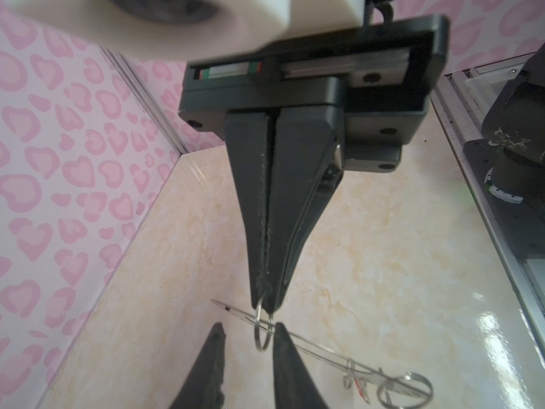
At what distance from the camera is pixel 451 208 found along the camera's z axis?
37.5 centimetres

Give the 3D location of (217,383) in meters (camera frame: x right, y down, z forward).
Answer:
(-0.018, 0.053, 0.071)

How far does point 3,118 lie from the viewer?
37.8cm

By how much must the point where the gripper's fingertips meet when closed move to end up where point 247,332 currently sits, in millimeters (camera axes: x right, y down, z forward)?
(-29, 132, 256)

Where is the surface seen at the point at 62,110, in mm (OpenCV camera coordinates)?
(-484, -202, 470)

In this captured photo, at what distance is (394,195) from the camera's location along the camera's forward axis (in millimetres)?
419

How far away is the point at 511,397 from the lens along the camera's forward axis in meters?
0.247

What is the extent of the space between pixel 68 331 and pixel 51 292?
0.301 ft

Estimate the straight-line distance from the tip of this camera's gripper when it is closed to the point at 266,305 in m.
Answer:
0.015

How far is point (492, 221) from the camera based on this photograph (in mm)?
345

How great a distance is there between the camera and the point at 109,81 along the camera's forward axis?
0.579 m

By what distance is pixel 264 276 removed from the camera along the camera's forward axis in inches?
3.84

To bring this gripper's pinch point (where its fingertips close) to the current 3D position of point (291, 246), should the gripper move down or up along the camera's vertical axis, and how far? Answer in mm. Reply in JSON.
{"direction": "up", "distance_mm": 34}

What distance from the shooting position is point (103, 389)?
35.6 centimetres

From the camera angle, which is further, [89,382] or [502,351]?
[89,382]

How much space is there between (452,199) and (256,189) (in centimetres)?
40.1

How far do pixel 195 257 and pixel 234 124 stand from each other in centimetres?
43.3

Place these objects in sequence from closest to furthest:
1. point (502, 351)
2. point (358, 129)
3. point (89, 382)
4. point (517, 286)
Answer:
point (358, 129), point (502, 351), point (517, 286), point (89, 382)

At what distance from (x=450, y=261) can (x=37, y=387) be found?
74.1 cm

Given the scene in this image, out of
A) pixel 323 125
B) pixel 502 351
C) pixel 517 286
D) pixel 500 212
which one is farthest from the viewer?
pixel 500 212

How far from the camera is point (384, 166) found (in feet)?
0.403

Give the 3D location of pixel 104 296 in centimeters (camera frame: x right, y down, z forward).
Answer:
(-39.1, 19.9, 48.6)

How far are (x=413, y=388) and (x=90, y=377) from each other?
503mm

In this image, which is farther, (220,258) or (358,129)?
(220,258)

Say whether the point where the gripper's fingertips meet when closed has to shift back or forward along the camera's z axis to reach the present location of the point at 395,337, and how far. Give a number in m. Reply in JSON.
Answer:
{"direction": "forward", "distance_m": 0.204}

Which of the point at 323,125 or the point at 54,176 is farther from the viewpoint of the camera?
the point at 54,176

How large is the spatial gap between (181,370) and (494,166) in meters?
0.533
